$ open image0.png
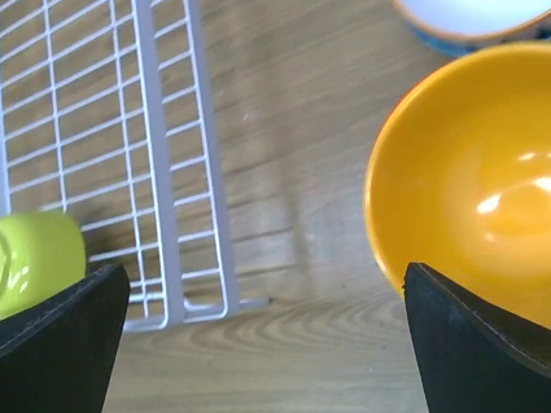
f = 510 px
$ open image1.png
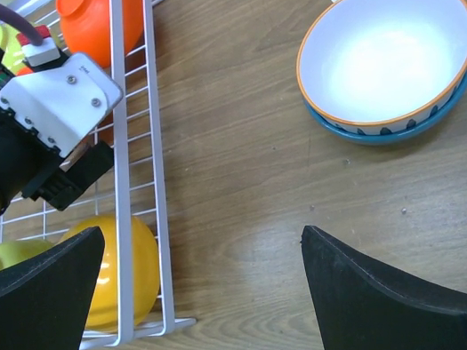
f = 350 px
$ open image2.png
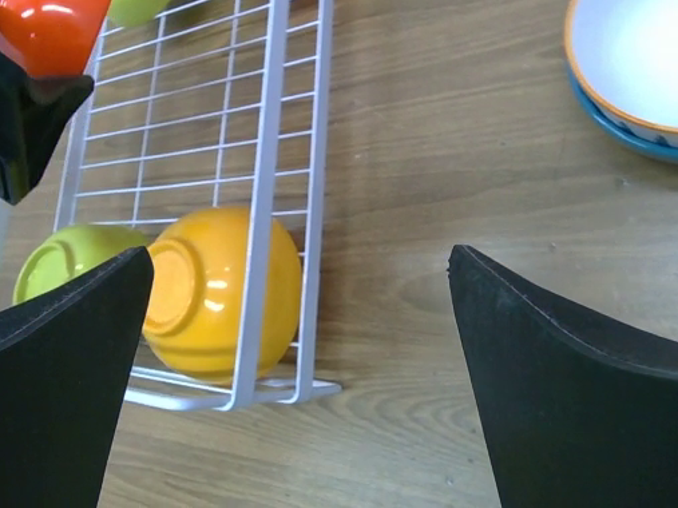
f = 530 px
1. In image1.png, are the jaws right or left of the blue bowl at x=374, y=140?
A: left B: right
A: left
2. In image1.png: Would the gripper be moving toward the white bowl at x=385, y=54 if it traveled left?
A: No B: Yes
A: No
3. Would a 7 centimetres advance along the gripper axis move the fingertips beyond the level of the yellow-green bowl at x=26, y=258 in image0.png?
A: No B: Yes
A: No
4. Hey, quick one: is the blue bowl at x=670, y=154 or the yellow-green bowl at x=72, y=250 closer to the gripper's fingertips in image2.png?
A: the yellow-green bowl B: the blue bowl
B: the blue bowl
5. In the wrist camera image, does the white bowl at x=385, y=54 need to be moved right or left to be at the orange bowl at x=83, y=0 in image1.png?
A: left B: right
A: left
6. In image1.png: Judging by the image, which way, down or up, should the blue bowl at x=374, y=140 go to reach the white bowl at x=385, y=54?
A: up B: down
A: up
